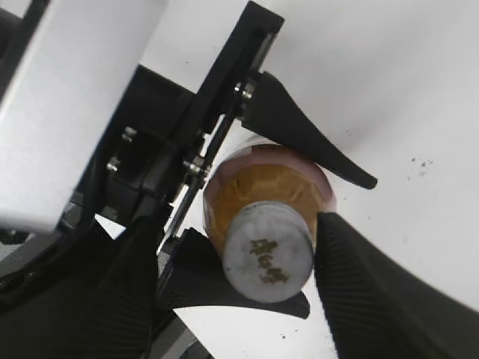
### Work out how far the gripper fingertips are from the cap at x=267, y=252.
The fingertips are 1.4 centimeters from the cap at x=267, y=252.

